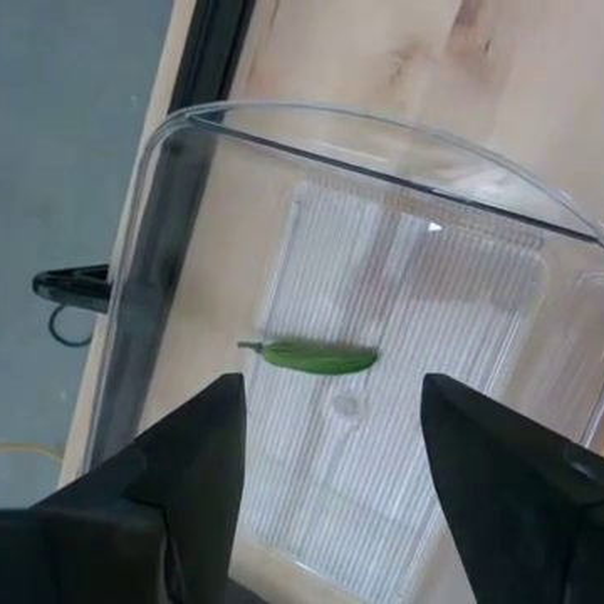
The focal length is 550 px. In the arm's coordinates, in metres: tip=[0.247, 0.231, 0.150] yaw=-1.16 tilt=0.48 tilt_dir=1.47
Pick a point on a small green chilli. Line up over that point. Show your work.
Small green chilli: pixel (302, 354)
Spot straight below the gripper: (447, 311)
Gap right in the image: about -0.069 m
Gap up in the image: about -0.024 m
Image right, in the arm's axes = (cos(yaw), sin(yaw)) = (cos(-1.16), sin(-1.16)) = (0.399, -0.917)
Image up, in the arm's axes = (-sin(yaw), cos(yaw)) = (0.917, 0.399)
Move = gap right * image right + gap up * image up = -0.069 * (0.399, -0.917) + (-0.024) * (0.917, 0.399) = (-0.050, 0.054) m
Goal = tip + move = (0.247, 0.231) + (-0.050, 0.054) = (0.197, 0.285) m
Length of the move = sqrt((-0.050)^2 + 0.054^2) = 0.074 m
Lined up already (within 0.02 m)? 0.074 >= 0.02, so no
